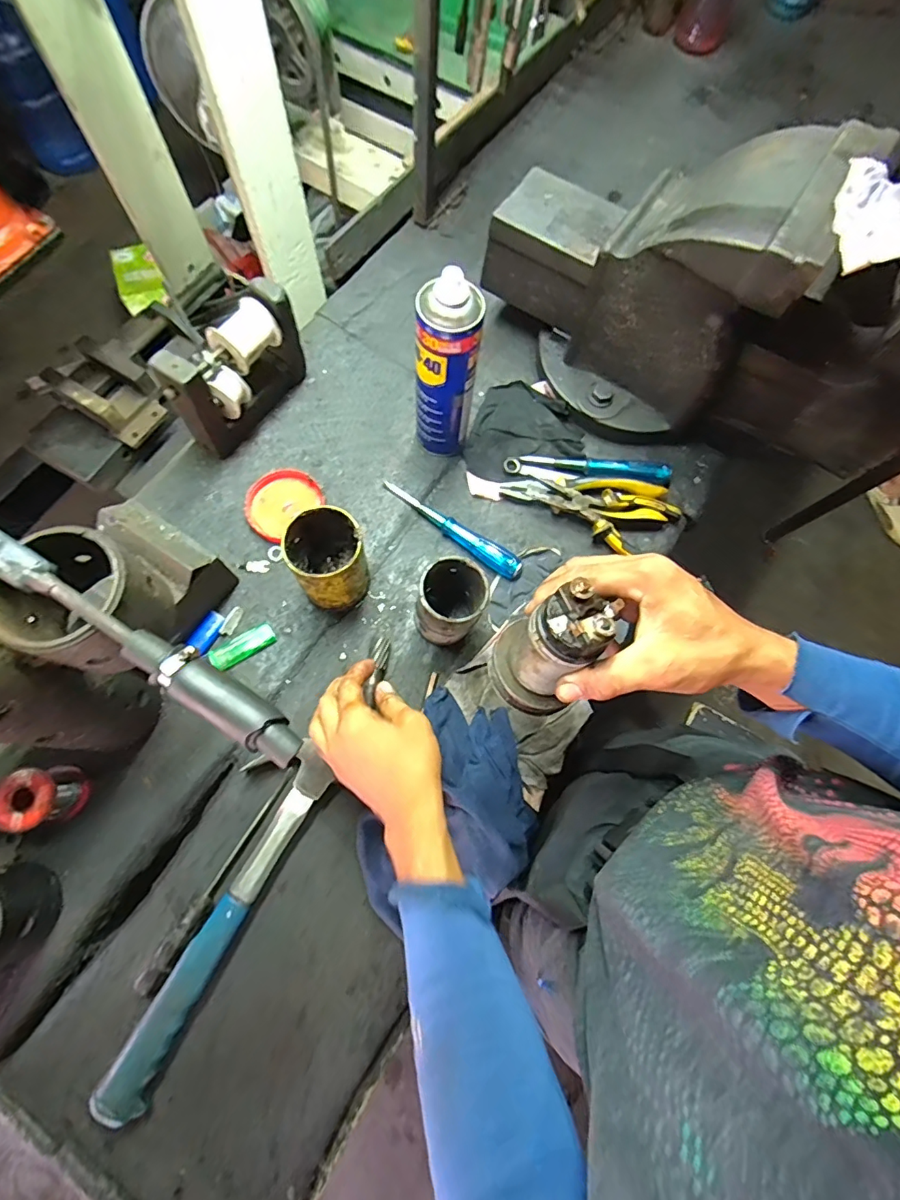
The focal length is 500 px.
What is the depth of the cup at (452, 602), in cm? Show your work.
Edge pixels: (452, 556), (452, 645)
Real size across the view ≈ 9.4 cm
Size in pixels = 645 − 556 = 89 px
Depth = focal length × real size ÷ size in pixels = 500 × 9.4 ÷ 89 = 52.8 cm
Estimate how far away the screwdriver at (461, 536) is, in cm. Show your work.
Edge pixels: (383, 483), (520, 575)
Real size across the view ≈ 19.8 cm
Size in pixels = √((520 − 383)² + (575 − 483)²) = 165 px
Depth = focal length × real size ÷ size in pixels = 500 × 19.8 ÷ 165 = 60.0 cm
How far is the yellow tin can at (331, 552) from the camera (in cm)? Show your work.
Edge pixels: (325, 504), (325, 611)
Real size across the view ≈ 11.3 cm
Size in pixels = 611 − 504 = 107 px
Depth = focal length × real size ÷ size in pixels = 500 × 11.3 ÷ 107 = 52.8 cm
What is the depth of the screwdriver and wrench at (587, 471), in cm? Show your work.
Edge pixels: (504, 463), (672, 475)
Real size across the view ≈ 21.4 cm
Size in pixels = √((672 − 504)² + (475 − 463)²) = 168 px
Depth = focal length × real size ÷ size in pixels = 500 × 21.4 ÷ 168 = 63.7 cm
